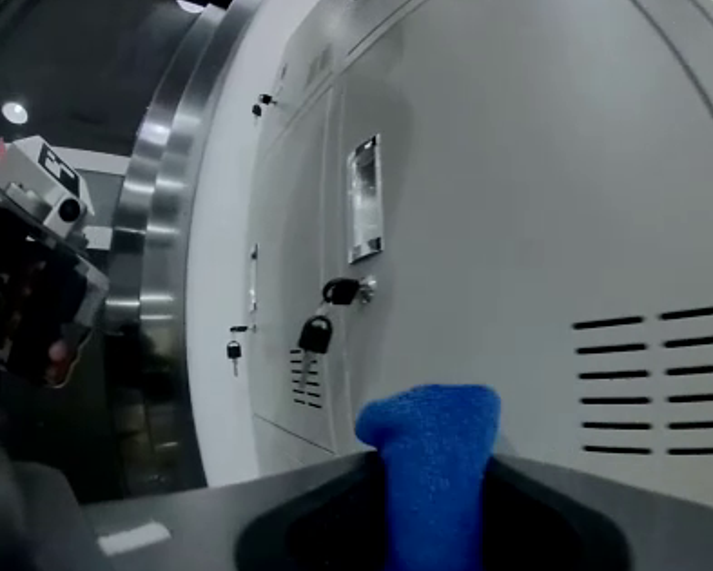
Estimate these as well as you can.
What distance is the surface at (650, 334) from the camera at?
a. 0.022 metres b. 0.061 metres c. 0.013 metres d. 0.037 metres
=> b. 0.061 metres
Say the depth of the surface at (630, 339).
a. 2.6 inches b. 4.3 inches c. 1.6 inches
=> a. 2.6 inches
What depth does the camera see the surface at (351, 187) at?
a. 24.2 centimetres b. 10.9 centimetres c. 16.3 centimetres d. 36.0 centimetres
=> a. 24.2 centimetres
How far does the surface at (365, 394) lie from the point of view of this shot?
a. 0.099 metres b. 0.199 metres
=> b. 0.199 metres
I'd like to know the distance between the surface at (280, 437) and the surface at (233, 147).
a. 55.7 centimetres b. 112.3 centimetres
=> a. 55.7 centimetres
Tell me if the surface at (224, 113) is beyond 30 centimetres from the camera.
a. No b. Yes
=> b. Yes
